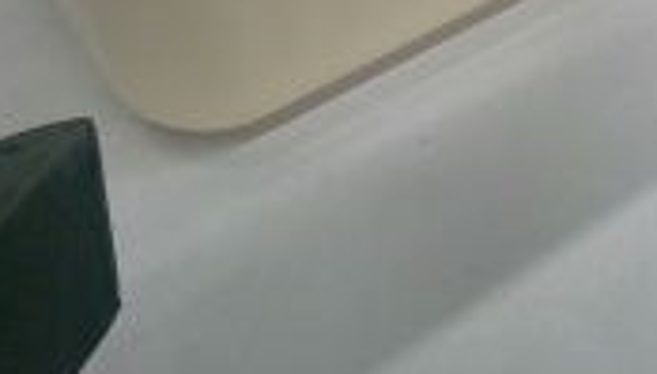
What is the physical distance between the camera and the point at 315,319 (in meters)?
0.142

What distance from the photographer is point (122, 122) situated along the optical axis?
0.580 ft

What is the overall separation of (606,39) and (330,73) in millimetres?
65

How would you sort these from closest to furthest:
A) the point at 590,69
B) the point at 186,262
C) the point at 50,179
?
1. the point at 50,179
2. the point at 186,262
3. the point at 590,69

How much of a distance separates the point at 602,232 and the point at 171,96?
0.275 feet

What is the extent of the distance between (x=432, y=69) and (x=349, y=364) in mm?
72

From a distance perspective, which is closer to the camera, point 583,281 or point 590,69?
point 583,281

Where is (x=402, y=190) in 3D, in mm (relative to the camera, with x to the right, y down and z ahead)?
(14, 1, 158)

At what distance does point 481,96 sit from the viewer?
0.172 m

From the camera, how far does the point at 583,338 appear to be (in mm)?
135

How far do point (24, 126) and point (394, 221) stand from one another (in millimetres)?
83

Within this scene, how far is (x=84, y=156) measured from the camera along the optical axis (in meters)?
0.093

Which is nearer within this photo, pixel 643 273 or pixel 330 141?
pixel 643 273

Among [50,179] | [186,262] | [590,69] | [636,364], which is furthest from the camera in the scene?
[590,69]

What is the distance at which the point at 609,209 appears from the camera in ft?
0.496

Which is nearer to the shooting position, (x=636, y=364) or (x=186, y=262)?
(x=636, y=364)

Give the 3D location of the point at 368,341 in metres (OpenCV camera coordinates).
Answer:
(0.007, 0.026, 0.138)

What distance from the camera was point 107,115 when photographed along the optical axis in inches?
7.03

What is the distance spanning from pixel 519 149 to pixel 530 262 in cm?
2.8

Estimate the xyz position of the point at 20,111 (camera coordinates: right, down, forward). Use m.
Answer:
(-0.066, -0.016, 0.182)

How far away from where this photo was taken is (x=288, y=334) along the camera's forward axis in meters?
0.140

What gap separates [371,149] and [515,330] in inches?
1.91

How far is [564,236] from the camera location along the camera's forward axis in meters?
0.148
